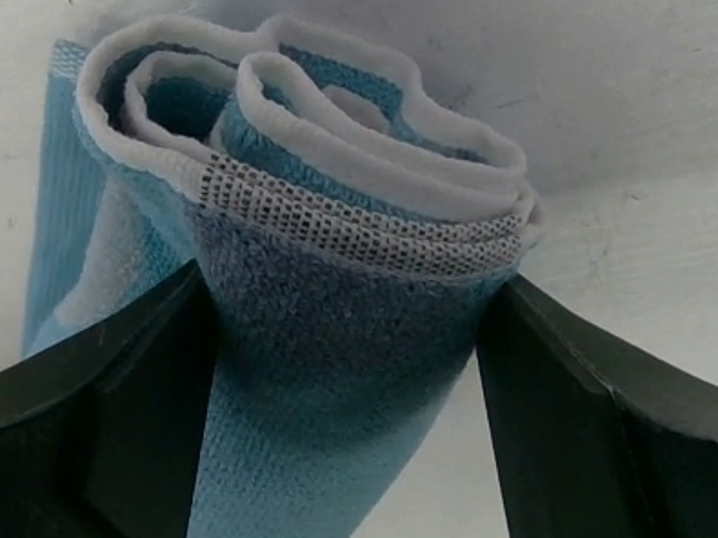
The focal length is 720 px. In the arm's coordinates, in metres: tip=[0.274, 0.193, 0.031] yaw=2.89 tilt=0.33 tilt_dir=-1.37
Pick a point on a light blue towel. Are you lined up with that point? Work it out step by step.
Light blue towel: pixel (351, 215)
Spot straight below the gripper: (346, 275)
Gap right in the picture ≈ 0.005 m
Gap up in the picture ≈ 0.033 m
Picture right, in the arm's axes = (cos(yaw), sin(yaw)) = (cos(2.89), sin(2.89)) = (-0.969, 0.249)
Picture up, in the arm's axes = (-sin(yaw), cos(yaw)) = (-0.249, -0.969)
Move = gap right × picture right + gap up × picture up = 0.005 × (-0.969, 0.249) + 0.033 × (-0.249, -0.969) = (-0.013, -0.031) m
Target = tip + move = (0.274, 0.193) + (-0.013, -0.031) = (0.261, 0.162) m
Length of the move = √((-0.013)² + (-0.031)²) = 0.034 m
Lined up (within 0.02 m)? 0.034 ≥ 0.02, so no
